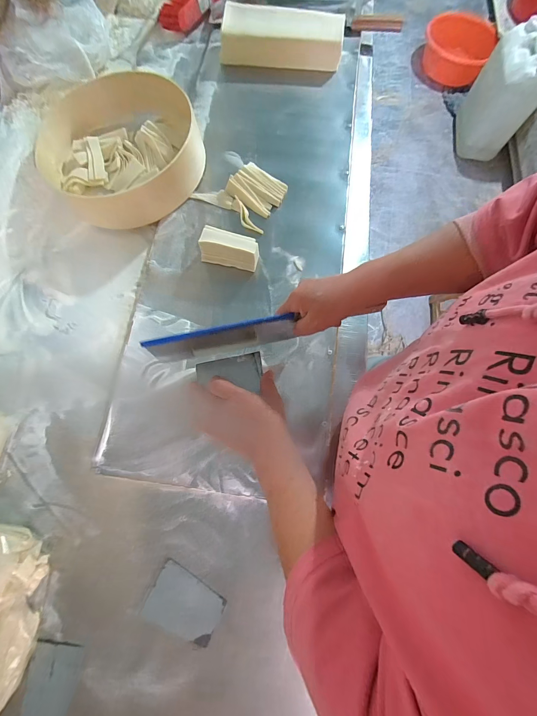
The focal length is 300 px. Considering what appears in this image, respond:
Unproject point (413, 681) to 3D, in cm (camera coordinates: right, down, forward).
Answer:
(7.7, 17.1, 16.0)

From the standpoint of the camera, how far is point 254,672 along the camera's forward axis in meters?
0.404

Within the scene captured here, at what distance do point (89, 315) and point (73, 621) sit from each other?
462mm

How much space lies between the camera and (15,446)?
1.577 ft

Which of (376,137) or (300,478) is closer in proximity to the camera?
(300,478)

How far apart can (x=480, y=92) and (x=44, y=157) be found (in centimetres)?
222.8

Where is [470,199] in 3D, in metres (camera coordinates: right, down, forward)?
(1.203, -0.944, 1.807)

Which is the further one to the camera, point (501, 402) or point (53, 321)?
point (53, 321)

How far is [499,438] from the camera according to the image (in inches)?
6.34

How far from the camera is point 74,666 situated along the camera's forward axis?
0.406 metres

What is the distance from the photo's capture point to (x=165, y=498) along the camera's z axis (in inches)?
18.03

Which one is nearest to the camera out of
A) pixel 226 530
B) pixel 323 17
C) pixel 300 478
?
pixel 300 478

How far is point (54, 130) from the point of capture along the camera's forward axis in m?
0.591

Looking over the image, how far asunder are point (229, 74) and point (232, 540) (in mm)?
974

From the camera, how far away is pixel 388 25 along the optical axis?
29.73 inches

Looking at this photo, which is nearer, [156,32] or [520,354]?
[520,354]

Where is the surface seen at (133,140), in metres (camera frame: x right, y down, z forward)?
(-0.273, -0.439, 0.613)

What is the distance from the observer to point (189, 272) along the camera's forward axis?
55.0 centimetres

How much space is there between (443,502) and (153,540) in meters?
0.428

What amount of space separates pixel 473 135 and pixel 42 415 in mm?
2491

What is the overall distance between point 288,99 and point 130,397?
0.725m

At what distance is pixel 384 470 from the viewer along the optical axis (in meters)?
0.225

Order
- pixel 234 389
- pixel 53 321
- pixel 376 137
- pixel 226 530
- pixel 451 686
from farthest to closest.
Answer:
pixel 376 137 → pixel 53 321 → pixel 226 530 → pixel 234 389 → pixel 451 686
